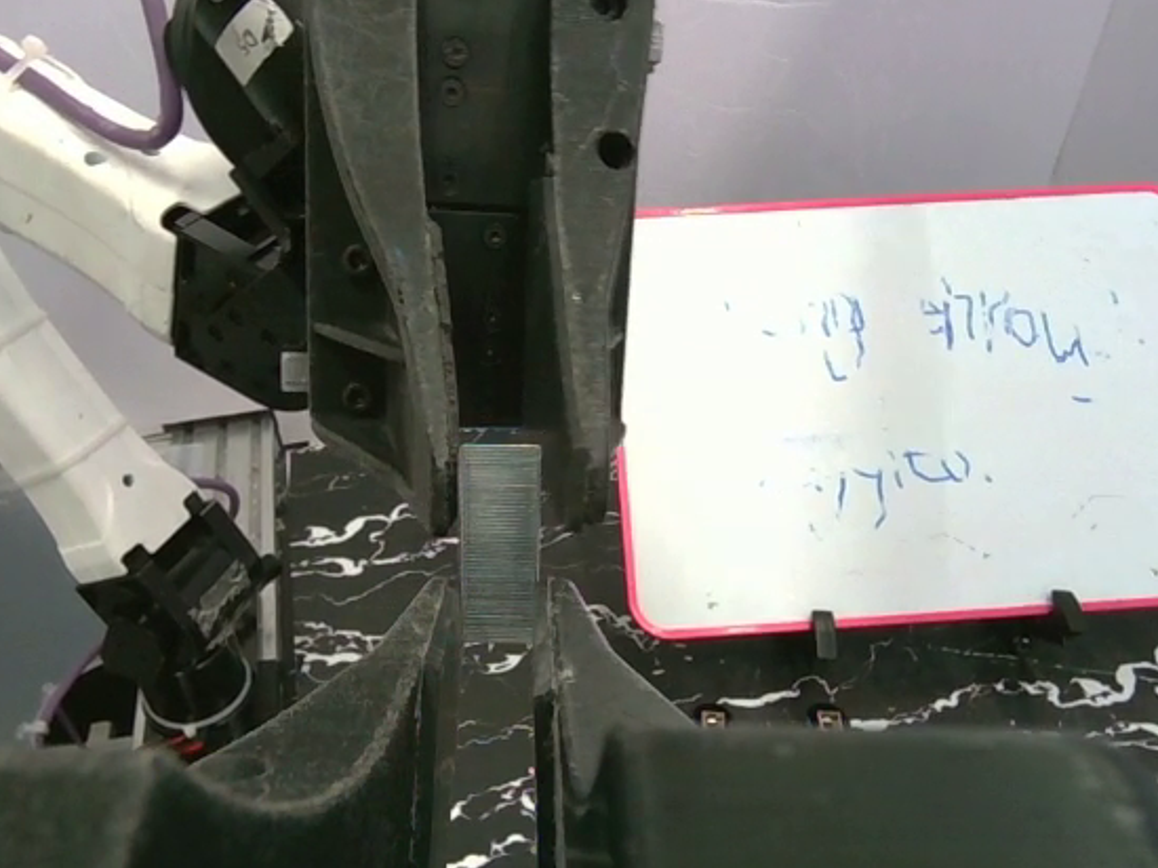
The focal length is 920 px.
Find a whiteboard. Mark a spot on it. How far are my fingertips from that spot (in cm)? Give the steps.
Where the fingertips would meet: at (496, 598), depth ≈ 14.9 cm
Whiteboard: at (931, 422), depth ≈ 60.7 cm
Forward = object depth - fingertip depth = 60.7 - 14.9 = 45.8 cm
Right of the fingertips ≈ 26.6 cm
Down from the fingertips ≈ -6.2 cm
Distance = sqrt(forward^2 + right^2 + down^2) = sqrt(45.8^2 + 26.6^2 + (-6.2)^2) = 53.3 cm
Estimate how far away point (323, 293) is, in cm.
19.9
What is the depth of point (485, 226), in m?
0.205
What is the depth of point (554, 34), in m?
0.185
